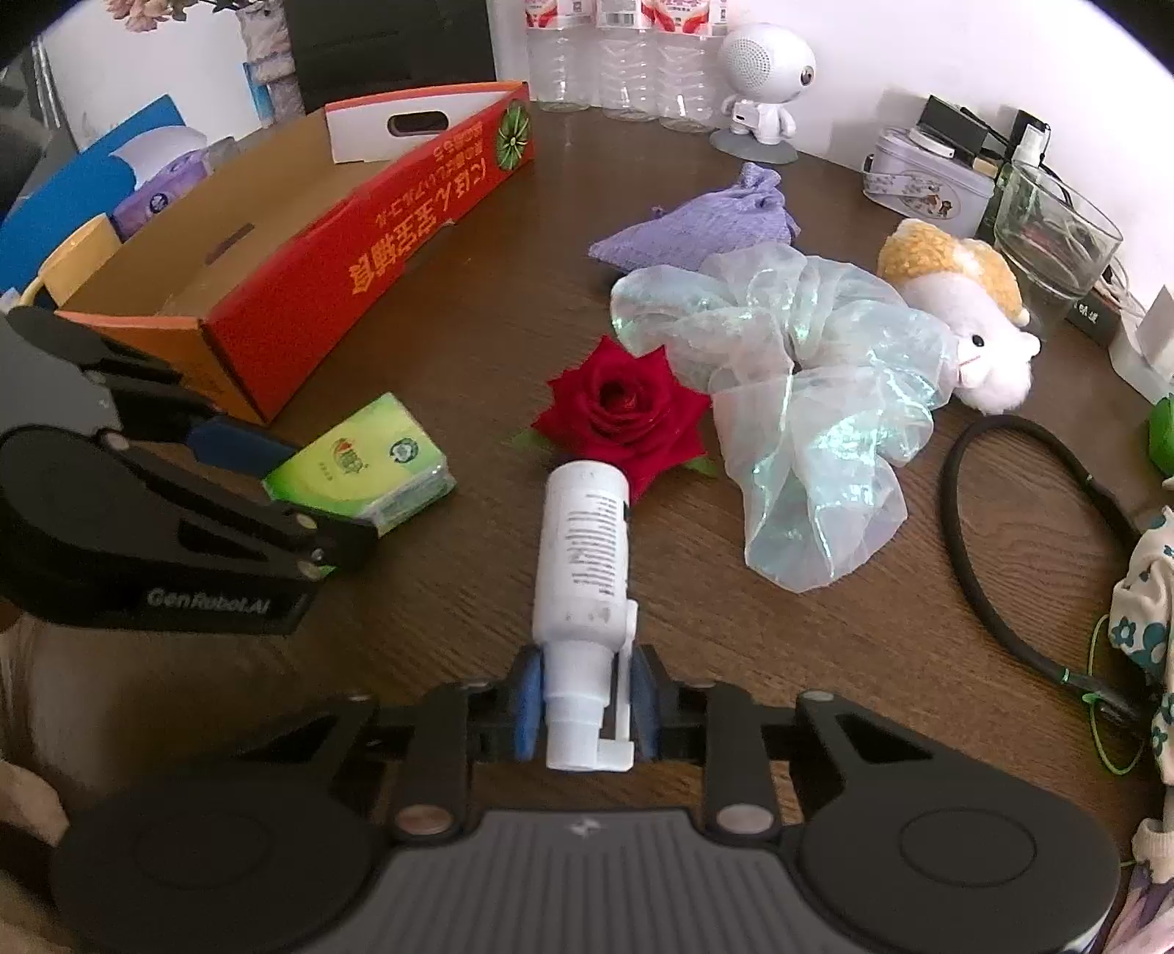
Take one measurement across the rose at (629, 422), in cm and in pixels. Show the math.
Physical size ≈ 5.1 cm
Edge pixels: (577, 366), (672, 469)
Size in the image = √((672 − 577)² + (469 − 366)²) = 140 px
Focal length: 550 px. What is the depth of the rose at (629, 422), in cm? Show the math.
Depth = focal length × physical size ÷ size in the image = 550 × 5.1 ÷ 140 = 20.0 cm
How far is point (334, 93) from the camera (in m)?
0.450
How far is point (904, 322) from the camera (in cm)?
17.2
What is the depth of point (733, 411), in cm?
18.6
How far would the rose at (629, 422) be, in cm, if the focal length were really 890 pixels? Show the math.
Depth = focal length × physical size ÷ size in the image = 890 × 5.1 ÷ 140 = 32.4 cm
